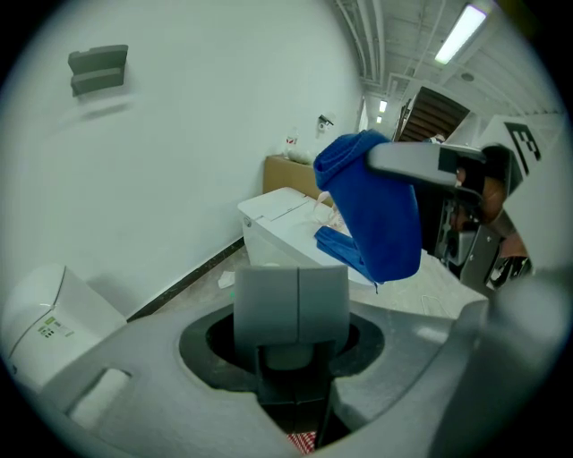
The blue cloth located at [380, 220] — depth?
roughly 111 mm
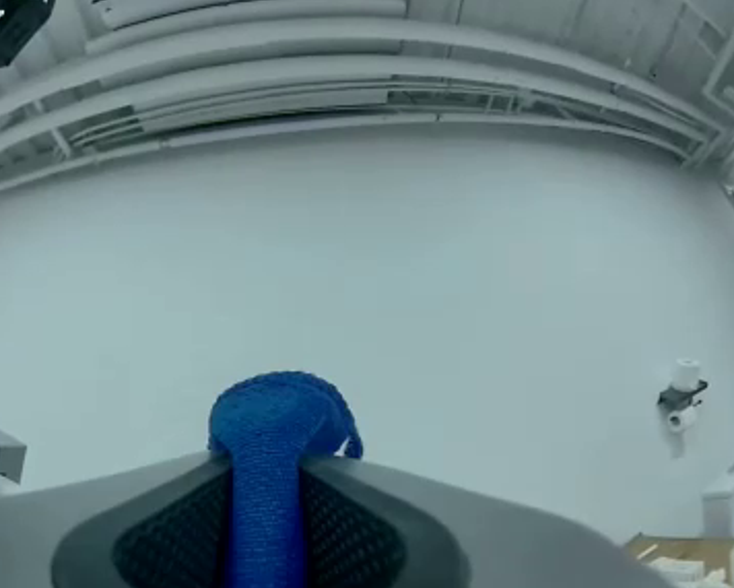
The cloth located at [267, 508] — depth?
roughly 86 mm
